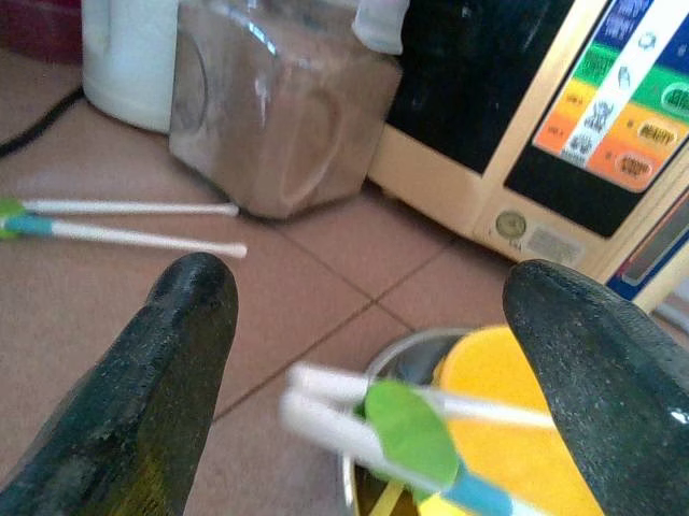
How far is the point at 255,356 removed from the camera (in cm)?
19.7

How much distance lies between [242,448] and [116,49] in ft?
0.930

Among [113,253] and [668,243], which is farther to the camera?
[668,243]

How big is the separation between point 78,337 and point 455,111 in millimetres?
249

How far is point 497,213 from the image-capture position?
293mm

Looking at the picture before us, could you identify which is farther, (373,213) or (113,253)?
(373,213)

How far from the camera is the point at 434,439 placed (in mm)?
104

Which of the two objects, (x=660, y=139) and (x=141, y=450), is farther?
(x=660, y=139)

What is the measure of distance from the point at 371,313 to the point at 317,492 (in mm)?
108

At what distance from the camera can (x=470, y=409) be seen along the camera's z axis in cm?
13.4

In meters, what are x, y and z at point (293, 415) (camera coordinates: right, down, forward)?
(-0.011, 0.033, 0.088)

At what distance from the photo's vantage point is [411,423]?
10.4 centimetres

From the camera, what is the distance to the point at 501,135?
0.275m

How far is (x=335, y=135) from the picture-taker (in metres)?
0.264

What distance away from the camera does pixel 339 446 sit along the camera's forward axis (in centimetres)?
9.1

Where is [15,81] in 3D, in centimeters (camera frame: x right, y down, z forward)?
(-25.5, -13.4, 33.1)

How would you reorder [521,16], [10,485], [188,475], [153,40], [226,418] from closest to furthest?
[10,485], [188,475], [226,418], [521,16], [153,40]

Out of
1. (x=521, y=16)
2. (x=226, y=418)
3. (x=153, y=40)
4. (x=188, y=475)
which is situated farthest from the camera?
(x=153, y=40)

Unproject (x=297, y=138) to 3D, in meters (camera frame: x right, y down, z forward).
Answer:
(-0.028, -0.066, 0.245)

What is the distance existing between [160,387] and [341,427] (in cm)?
4.3

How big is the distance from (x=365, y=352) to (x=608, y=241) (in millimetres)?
168

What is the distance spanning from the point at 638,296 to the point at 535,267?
0.227 meters

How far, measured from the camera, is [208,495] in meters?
0.145
